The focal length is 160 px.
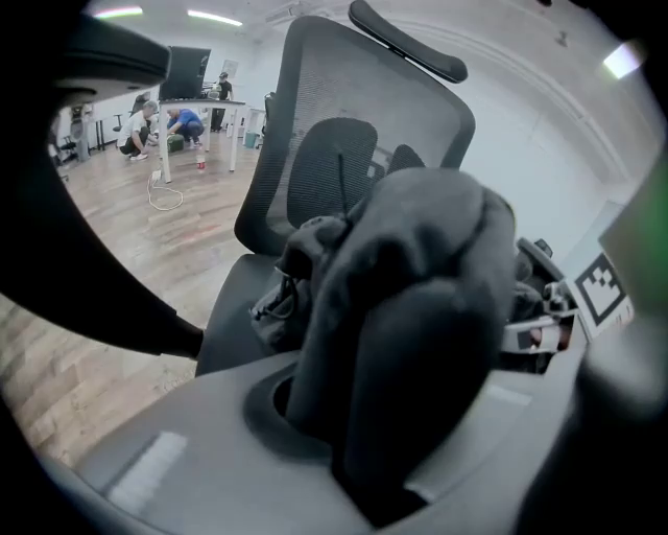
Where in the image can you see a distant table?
(203, 102)

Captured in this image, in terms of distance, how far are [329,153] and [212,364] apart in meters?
0.366

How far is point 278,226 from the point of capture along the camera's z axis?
284mm

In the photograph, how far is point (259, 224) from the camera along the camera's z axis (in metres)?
0.270

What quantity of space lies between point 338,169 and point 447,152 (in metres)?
0.311

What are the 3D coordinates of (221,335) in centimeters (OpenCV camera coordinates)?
(-15.8, 9.7, 17.6)

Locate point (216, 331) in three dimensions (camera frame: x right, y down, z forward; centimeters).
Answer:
(-16.6, 9.2, 17.7)

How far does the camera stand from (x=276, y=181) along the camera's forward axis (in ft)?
0.773

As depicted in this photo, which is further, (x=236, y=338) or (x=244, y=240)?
(x=244, y=240)

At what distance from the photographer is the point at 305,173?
24.8cm

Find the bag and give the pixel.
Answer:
[407, 313]

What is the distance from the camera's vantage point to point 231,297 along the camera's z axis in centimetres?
22.1

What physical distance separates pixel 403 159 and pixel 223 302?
432 mm

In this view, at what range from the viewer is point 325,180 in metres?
0.264

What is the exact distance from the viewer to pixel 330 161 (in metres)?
0.251

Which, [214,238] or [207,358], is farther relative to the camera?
[214,238]

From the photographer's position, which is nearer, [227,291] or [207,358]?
[207,358]

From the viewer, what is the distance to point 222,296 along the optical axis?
0.712 feet

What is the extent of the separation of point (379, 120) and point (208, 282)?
2.943 feet
